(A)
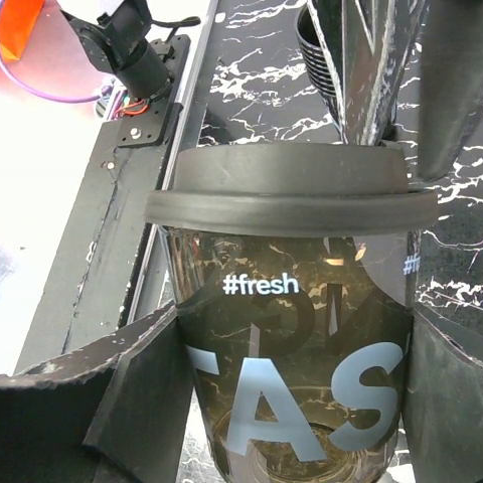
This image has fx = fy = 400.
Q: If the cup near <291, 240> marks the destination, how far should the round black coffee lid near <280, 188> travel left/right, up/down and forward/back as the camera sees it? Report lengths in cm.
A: right 0.3, then down 1.2, then back 0.1
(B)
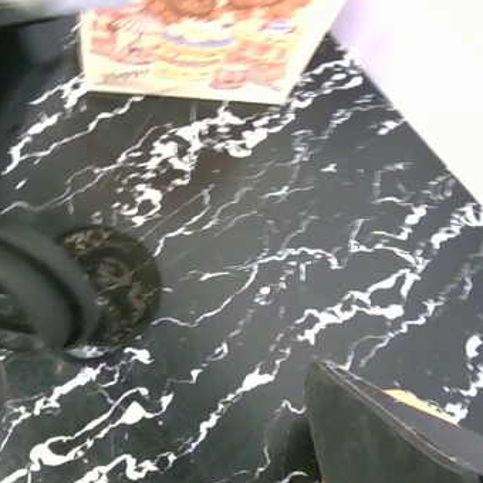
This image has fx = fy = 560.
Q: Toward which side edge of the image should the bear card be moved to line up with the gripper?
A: left
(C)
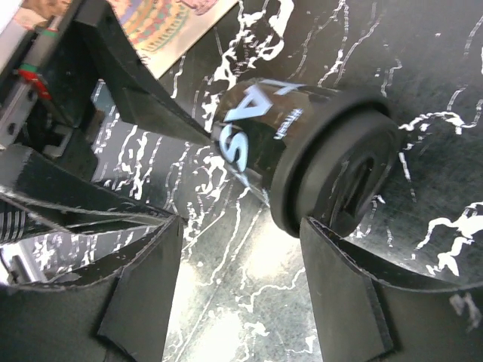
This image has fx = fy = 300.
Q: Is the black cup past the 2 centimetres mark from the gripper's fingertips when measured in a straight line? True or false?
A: True
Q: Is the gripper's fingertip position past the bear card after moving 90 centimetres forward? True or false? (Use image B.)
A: True
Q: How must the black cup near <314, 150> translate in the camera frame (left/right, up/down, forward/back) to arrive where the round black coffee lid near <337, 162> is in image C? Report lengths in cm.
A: right 0.9, then down 0.6, then back 0.5
